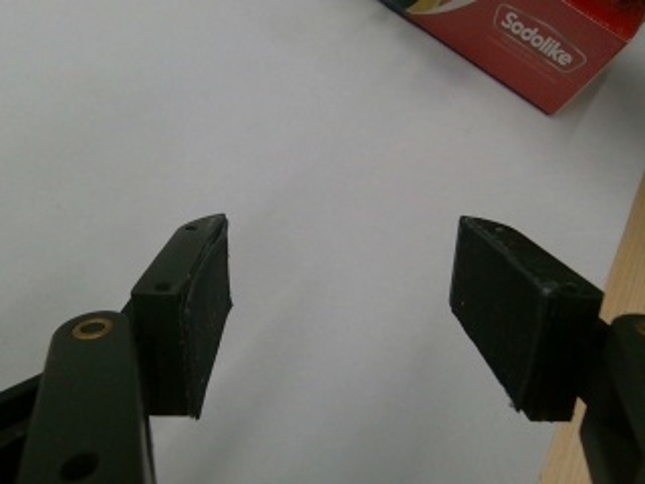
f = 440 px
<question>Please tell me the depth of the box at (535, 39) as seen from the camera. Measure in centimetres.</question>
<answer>I'd say 23.7 centimetres.</answer>
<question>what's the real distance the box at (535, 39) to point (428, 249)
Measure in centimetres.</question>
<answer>I'd say 13.2 centimetres.</answer>
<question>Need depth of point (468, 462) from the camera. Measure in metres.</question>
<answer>I'd estimate 0.169 metres.</answer>
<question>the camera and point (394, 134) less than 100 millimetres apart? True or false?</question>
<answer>false</answer>
